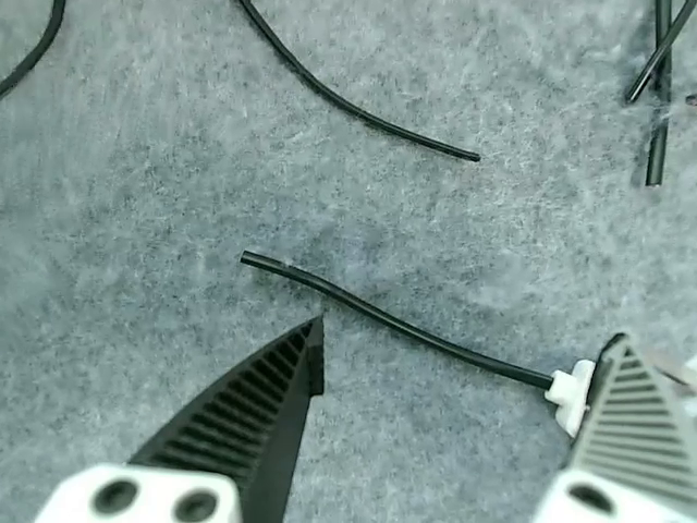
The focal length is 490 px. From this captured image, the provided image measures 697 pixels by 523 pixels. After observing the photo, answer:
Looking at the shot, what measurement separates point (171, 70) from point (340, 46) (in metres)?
0.070

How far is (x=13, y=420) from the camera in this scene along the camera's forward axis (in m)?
0.208

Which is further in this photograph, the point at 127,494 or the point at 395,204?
the point at 395,204

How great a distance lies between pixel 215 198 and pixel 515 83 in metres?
0.127

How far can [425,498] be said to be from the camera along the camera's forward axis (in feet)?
0.633

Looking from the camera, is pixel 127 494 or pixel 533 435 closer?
pixel 127 494

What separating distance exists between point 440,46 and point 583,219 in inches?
3.43

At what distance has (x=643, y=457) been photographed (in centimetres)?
8.0

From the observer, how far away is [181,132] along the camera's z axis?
203 millimetres

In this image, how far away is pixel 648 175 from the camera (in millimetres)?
185

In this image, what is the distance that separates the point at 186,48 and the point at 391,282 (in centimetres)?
12.8

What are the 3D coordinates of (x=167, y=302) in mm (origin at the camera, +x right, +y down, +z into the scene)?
(-74, 16, 202)

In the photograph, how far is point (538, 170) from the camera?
190 millimetres

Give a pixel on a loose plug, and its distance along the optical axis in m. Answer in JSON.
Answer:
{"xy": [571, 390], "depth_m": 0.177}

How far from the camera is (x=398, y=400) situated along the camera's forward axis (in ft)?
0.639

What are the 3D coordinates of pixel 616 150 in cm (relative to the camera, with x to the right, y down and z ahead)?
(10.2, -4.2, 18.8)

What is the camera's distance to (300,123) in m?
0.198
